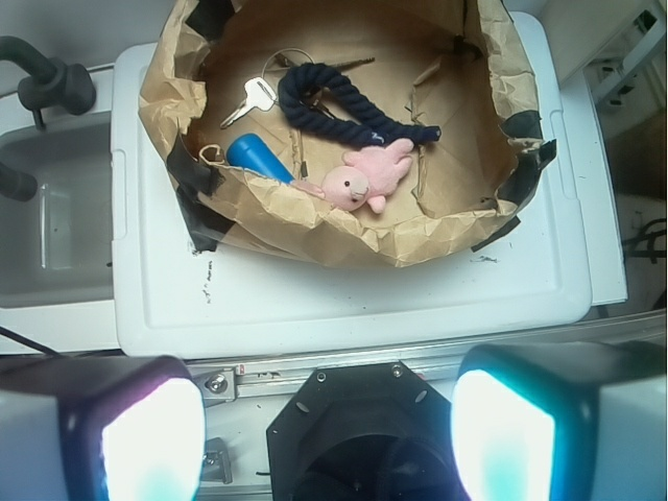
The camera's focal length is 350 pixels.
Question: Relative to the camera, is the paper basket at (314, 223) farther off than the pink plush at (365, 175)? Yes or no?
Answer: no

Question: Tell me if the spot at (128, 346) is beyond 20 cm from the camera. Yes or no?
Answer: yes

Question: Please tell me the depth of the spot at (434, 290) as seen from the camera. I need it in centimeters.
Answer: 30.2 cm

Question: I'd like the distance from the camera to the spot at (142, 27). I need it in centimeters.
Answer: 31.3 cm

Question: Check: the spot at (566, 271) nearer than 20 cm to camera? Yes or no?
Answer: no

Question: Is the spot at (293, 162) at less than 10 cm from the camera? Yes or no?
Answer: no

